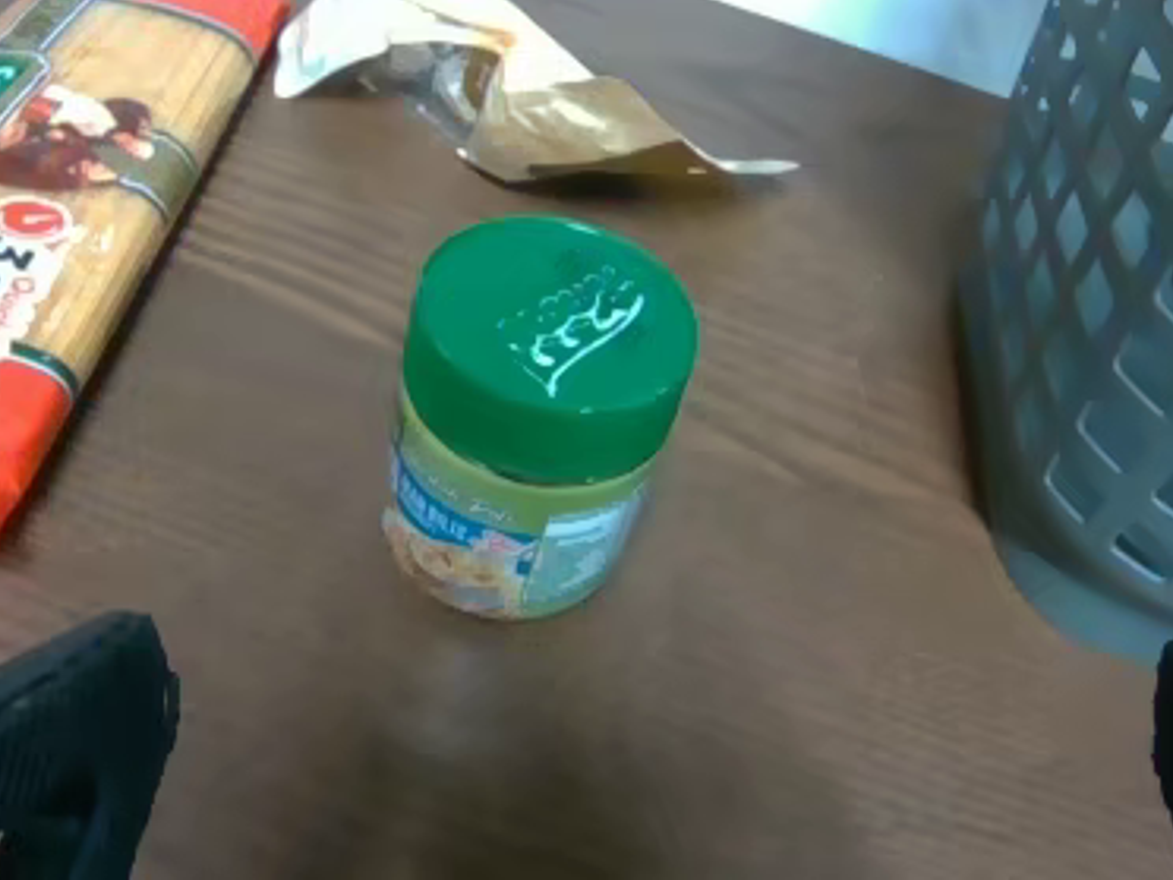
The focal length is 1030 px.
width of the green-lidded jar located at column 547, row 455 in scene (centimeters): 5.9
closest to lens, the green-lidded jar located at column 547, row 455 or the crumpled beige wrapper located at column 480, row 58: green-lidded jar
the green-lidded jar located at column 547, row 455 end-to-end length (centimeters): 10.1
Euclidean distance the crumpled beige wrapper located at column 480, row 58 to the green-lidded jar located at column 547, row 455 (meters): 0.234
